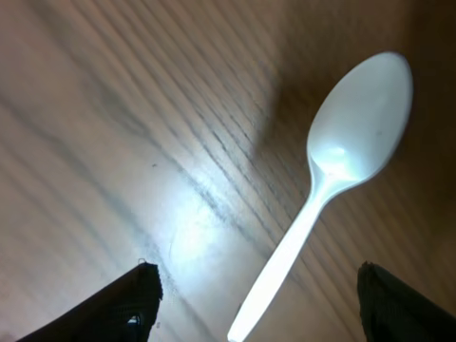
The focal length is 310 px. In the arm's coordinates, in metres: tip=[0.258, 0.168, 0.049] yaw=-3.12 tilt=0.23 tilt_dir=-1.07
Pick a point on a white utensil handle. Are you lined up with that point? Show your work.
White utensil handle: pixel (278, 265)
Where the gripper would land: (266, 208)
Gap right in the picture ≈ 0.006 m
Gap up in the picture ≈ -0.031 m
Picture right, in the arm's axes = (cos(yaw), sin(yaw)) = (cos(-3.12), sin(-3.12)) = (-1.000, -0.022)
Picture up, in the arm's axes = (-sin(yaw), cos(yaw)) = (0.022, -1.000)
Move = gap right · picture right + gap up · picture up = 0.006 · (-1.000, -0.022) + (-0.031) · (0.022, -1.000) = (-0.007, 0.031) m
Target = tip + move = (0.258, 0.168) + (-0.007, 0.031) = (0.251, 0.199) m
Length of the move = √((-0.007)² + 0.031²) = 0.032 m
Lined up (within 0.02 m)? 0.032 ≥ 0.02, so no
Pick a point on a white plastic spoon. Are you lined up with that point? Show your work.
White plastic spoon: pixel (359, 123)
Where the gripper would land: (266, 208)
Gap right in the picture ≈ 0.040 m
Gap up in the picture ≈ 0.044 m
Picture right, in the arm's axes = (cos(yaw), sin(yaw)) = (cos(-3.12), sin(-3.12)) = (-1.000, -0.022)
Picture up, in the arm's axes = (-sin(yaw), cos(yaw)) = (0.022, -1.000)
Move = gap right · picture right + gap up · picture up = 0.040 · (-1.000, -0.022) + 0.044 · (0.022, -1.000) = (-0.039, -0.045) m
Target = tip + move = (0.258, 0.168) + (-0.039, -0.045) = (0.219, 0.123) m
Length of the move = √((-0.039)² + (-0.045)²) = 0.060 m
Lined up (within 0.02 m)? 0.060 ≥ 0.02, so no
